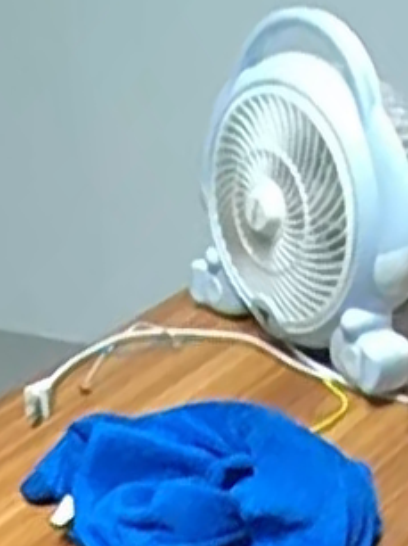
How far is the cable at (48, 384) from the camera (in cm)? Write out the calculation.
Edge pixels: (22, 391), (349, 397)
True size ≈ 27.1 cm
Apparent size = sqrt((349 - 22)^2 + (397 - 391)^2) = 327 px
Focal length ≈ 1120 px
Distance from the camera = focal length * true size / apparent size = 1120 * 27.1 / 327 = 92.8 cm
